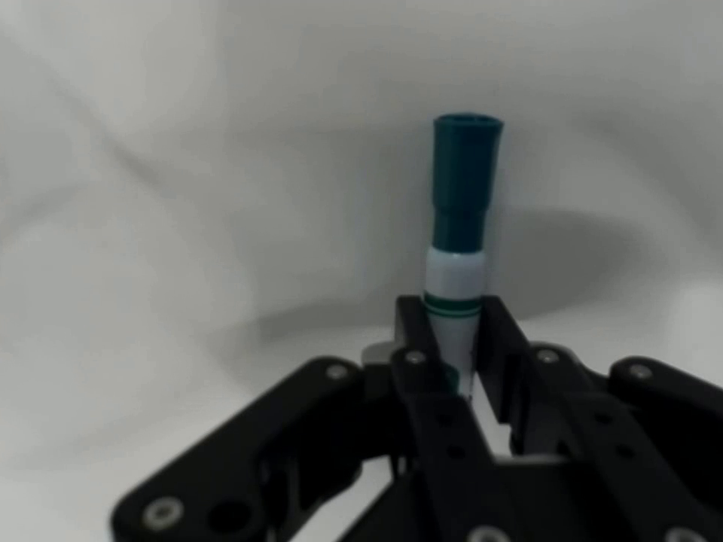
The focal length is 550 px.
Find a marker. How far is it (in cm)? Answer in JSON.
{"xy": [468, 132], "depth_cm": 13.8}
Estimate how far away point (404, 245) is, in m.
0.175
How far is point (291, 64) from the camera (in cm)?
15.9
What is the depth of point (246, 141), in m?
0.168
